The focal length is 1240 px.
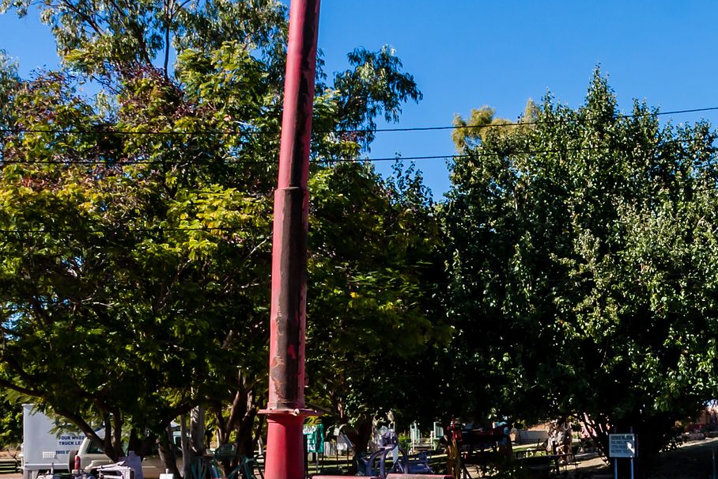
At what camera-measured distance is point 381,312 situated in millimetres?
24371

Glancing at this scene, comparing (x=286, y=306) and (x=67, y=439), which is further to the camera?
(x=67, y=439)

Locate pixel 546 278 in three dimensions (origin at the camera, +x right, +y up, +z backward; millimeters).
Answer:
(4368, -895, -28786)

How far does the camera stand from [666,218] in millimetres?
28233

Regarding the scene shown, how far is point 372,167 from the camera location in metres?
28.6

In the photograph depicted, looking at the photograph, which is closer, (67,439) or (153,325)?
(153,325)

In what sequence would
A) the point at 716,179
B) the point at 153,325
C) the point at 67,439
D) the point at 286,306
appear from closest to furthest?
the point at 286,306, the point at 153,325, the point at 716,179, the point at 67,439

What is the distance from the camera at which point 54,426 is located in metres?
33.7

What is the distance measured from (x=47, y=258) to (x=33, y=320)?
1.31 m

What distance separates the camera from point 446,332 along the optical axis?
90.2 feet

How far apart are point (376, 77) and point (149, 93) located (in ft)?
25.0

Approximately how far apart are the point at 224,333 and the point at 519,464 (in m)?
11.9

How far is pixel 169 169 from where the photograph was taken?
25.7m

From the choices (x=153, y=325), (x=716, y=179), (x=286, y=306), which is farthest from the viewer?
(x=716, y=179)

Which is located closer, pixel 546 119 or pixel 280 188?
pixel 280 188

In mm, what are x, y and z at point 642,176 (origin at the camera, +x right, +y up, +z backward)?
(7094, 1608, -30713)

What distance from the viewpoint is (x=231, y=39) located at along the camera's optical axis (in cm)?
3159

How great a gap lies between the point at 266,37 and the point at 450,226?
670 cm

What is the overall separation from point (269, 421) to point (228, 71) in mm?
18786

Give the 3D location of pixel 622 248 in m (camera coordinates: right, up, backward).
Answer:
(6.18, -0.18, -28.74)

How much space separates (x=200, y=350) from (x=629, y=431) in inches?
472

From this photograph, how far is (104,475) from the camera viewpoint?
23689 millimetres

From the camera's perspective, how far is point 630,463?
29066 mm
